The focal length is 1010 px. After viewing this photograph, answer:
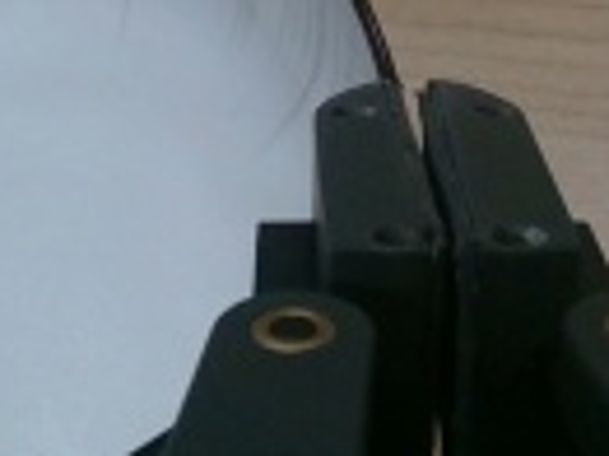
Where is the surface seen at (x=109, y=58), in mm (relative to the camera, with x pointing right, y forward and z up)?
(-38, 195, 33)

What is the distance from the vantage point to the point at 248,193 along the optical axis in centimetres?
17.6

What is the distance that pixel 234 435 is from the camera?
6.5 centimetres

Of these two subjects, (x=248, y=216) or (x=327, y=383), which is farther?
(x=248, y=216)

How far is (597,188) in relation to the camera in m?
0.174

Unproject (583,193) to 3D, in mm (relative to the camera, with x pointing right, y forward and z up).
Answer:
(49, 175, 6)

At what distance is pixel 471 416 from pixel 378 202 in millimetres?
19

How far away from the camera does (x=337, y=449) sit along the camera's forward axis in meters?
0.064

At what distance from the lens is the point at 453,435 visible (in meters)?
0.084

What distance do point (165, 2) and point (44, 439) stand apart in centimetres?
8.1

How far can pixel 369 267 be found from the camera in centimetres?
8.0

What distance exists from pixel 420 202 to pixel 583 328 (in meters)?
0.018

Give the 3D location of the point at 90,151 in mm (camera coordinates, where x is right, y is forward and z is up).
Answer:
(-41, 195, 15)

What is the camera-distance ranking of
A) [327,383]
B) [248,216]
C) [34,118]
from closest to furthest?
[327,383] < [248,216] < [34,118]

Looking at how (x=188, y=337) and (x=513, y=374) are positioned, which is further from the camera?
(x=188, y=337)

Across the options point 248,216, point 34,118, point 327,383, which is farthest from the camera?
point 34,118

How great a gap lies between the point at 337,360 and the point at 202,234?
0.111m

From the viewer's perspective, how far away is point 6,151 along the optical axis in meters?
0.203

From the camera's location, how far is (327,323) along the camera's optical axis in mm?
75

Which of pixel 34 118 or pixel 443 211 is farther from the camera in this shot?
pixel 34 118

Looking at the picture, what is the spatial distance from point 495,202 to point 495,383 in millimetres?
15

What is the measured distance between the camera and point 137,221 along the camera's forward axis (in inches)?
7.39
